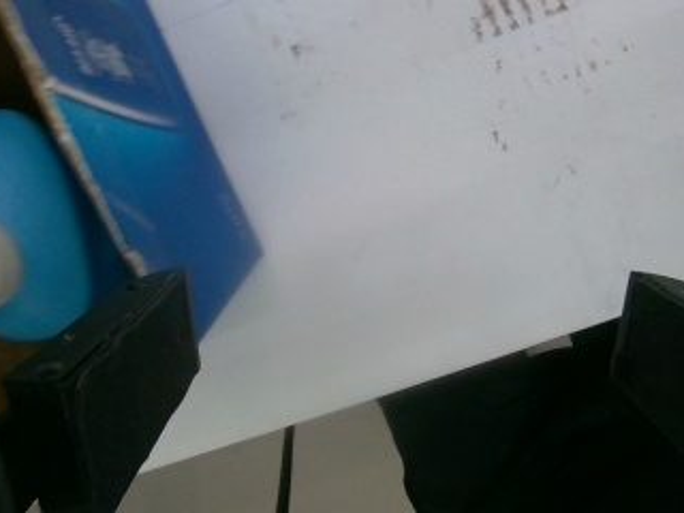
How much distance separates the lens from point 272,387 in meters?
0.37

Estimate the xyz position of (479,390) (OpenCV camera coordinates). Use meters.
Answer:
(0.140, 0.136, 0.467)

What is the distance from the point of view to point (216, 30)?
0.974 ft

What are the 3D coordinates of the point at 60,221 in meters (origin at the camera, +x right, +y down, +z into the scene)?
(-0.098, -0.012, 0.164)

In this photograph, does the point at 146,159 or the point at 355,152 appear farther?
the point at 355,152

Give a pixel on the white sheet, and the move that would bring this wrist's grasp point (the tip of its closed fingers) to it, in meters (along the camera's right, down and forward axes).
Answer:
[460,193], offset (0.070, -0.052, 0.212)

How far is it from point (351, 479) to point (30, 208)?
3.692ft

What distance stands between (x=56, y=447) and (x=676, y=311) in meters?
0.10

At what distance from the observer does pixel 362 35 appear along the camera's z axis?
11.70 inches

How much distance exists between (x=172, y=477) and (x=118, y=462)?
1.26 metres

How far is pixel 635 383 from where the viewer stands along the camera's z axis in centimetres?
8.7

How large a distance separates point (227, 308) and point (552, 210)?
0.25m

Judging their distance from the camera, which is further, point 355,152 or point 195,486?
point 195,486

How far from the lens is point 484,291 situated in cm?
34.5

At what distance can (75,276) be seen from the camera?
0.17m

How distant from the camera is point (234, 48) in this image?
0.30 meters

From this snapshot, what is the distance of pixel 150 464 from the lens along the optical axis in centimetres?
38.4

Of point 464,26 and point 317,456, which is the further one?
point 317,456
